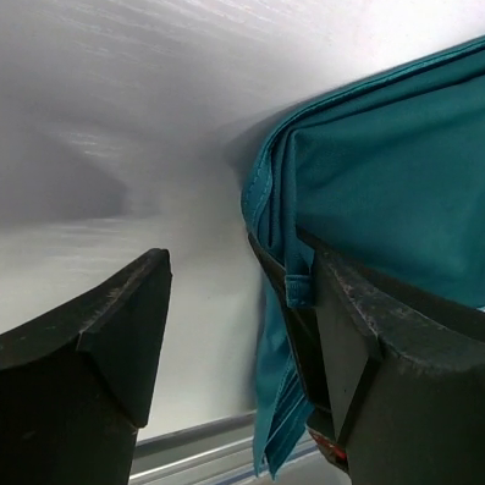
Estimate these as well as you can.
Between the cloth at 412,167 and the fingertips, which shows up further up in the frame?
the cloth at 412,167
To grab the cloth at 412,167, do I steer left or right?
right
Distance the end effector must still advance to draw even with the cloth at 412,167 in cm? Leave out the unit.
7.0
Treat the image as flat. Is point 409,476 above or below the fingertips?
below
